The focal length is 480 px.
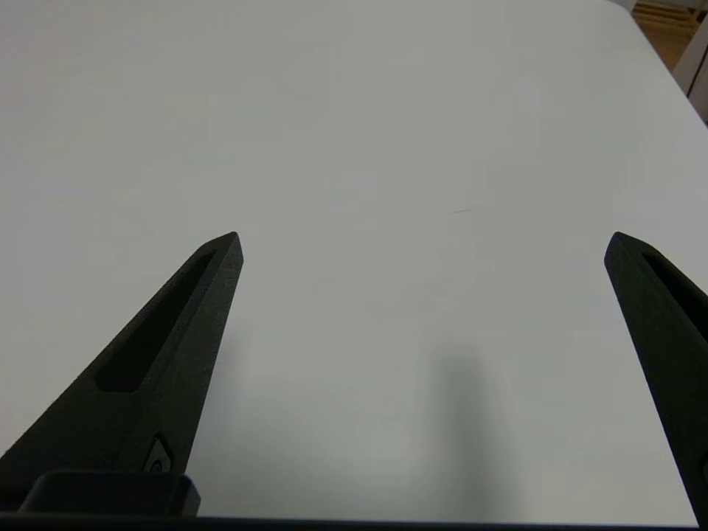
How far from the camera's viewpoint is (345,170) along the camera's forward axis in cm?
29.4

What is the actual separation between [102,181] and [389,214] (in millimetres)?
161

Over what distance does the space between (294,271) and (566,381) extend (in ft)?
0.450

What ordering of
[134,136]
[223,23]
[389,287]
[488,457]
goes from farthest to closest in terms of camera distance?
1. [223,23]
2. [134,136]
3. [389,287]
4. [488,457]

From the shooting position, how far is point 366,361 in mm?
209

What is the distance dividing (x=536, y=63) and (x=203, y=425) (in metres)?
0.399

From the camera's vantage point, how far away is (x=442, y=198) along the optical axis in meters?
0.285

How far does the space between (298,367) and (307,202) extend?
0.345ft

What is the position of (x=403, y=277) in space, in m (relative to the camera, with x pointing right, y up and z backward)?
(0.025, -0.006, -0.241)

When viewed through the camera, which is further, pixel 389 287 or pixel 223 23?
pixel 223 23

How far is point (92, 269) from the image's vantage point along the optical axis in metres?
0.231

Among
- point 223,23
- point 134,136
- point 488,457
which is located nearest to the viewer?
point 488,457

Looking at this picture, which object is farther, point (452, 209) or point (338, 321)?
point (452, 209)

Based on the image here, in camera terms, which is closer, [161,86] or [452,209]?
[452,209]

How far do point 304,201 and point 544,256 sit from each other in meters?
0.138

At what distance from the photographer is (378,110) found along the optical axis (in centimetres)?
34.3

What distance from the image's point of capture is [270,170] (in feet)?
0.950

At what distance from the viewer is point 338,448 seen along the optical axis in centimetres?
18.2

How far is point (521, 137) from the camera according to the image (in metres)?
0.335

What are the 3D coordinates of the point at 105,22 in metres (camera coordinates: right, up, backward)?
(-0.202, 0.198, -0.396)

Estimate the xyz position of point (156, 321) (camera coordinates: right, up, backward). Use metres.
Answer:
(-0.039, -0.011, -0.098)

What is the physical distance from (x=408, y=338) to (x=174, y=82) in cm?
25.8

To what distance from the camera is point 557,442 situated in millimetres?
189
